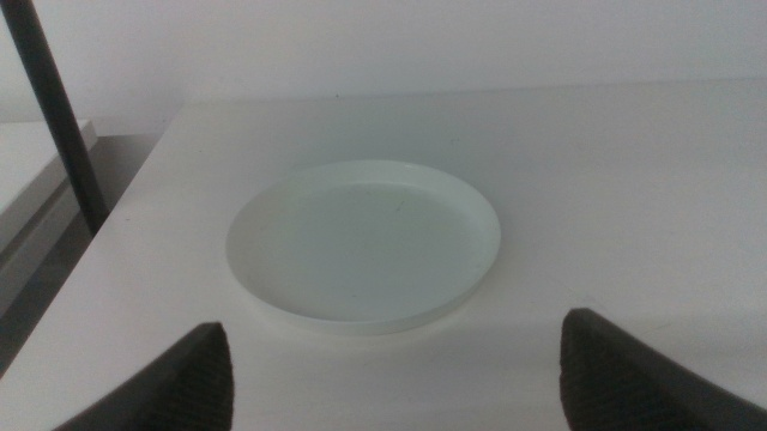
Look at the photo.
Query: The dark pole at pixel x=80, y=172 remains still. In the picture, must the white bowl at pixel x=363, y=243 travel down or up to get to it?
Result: up
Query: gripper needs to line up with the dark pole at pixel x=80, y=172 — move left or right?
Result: left
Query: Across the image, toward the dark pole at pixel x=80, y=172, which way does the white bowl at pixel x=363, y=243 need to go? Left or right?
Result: left
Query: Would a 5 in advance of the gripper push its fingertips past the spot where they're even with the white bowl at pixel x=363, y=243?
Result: No.
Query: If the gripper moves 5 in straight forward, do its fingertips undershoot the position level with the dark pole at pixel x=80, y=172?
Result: Yes.
